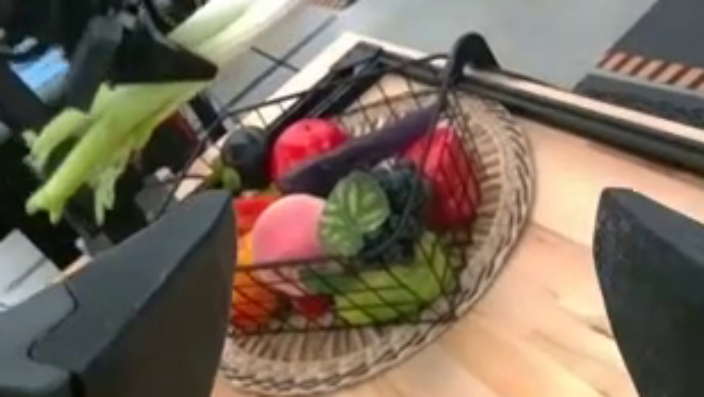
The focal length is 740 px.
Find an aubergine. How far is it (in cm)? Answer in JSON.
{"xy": [370, 149], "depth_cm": 65.9}
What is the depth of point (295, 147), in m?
0.698
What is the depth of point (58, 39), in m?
0.516
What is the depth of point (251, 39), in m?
0.558
